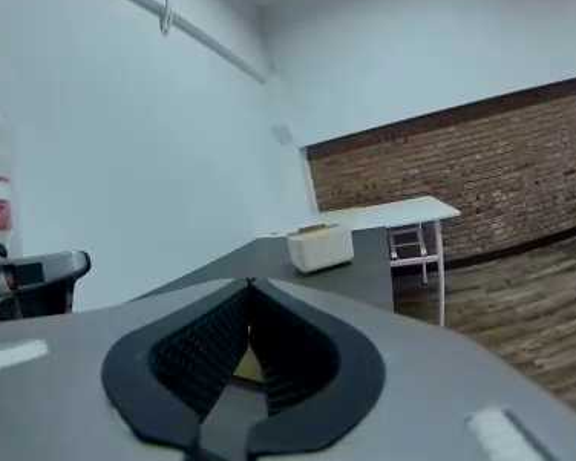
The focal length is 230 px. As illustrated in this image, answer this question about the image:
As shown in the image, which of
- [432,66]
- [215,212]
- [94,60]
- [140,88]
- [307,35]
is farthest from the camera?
[307,35]

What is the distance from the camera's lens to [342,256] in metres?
0.788

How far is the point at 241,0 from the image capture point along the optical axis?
4.857 feet

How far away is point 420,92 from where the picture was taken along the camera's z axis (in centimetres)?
159.7

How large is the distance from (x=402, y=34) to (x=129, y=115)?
221.5 centimetres

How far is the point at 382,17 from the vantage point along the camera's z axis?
147.8 cm

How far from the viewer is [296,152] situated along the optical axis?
2046 mm

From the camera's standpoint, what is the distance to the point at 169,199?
873mm

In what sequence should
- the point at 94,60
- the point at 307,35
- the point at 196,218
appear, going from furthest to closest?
the point at 307,35
the point at 196,218
the point at 94,60

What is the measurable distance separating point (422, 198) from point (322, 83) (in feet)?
4.326

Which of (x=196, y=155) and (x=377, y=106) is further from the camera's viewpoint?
(x=377, y=106)

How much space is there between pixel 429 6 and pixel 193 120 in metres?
2.270

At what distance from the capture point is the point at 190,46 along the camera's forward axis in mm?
992

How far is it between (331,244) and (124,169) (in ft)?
2.517

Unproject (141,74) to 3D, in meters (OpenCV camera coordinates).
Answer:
(-0.623, -0.644, 0.715)

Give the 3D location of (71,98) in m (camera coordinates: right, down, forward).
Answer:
(-0.696, -0.386, 0.468)

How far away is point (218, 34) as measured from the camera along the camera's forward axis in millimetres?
1161

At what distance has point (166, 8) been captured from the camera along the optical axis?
730mm

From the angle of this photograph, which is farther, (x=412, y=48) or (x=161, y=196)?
(x=412, y=48)

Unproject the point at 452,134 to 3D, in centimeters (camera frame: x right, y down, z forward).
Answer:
(145.1, -74.4, 169.8)

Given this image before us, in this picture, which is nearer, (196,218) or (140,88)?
(140,88)

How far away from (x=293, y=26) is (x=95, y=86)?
2111 mm

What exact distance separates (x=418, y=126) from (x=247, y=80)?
154.6cm
